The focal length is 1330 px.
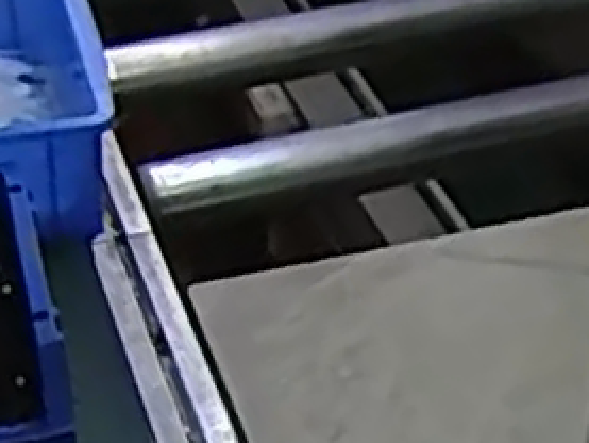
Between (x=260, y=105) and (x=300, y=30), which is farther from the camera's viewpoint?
(x=260, y=105)

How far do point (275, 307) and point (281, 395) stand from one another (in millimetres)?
68

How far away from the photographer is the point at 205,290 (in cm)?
73.2

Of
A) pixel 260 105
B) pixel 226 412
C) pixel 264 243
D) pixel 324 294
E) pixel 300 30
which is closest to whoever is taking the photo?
pixel 226 412

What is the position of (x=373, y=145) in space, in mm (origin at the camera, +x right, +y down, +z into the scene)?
(51, -50, 886)

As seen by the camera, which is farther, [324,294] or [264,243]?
[264,243]

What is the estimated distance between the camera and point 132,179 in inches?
33.86

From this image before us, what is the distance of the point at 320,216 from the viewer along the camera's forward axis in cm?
90.9

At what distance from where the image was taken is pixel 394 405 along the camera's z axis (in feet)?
2.260

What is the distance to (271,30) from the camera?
39.30 inches

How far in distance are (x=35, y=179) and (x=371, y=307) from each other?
0.644 ft

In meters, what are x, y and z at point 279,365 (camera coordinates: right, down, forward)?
(-0.008, 0.075, 0.695)

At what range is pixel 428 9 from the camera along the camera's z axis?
3.396 ft

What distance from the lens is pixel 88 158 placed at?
2.291 ft

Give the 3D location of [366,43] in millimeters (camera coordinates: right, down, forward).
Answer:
(55, -137, 1035)

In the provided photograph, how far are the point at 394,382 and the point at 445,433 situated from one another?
3.9 cm

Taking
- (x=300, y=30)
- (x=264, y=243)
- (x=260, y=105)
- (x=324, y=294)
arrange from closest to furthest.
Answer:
(x=324, y=294) < (x=264, y=243) < (x=300, y=30) < (x=260, y=105)

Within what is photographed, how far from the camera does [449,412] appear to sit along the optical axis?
68.9cm

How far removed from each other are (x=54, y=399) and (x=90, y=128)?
0.533ft

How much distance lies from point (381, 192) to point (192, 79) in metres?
0.173

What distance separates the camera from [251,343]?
0.706 metres

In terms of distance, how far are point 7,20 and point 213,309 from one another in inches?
9.49

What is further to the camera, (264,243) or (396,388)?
(264,243)
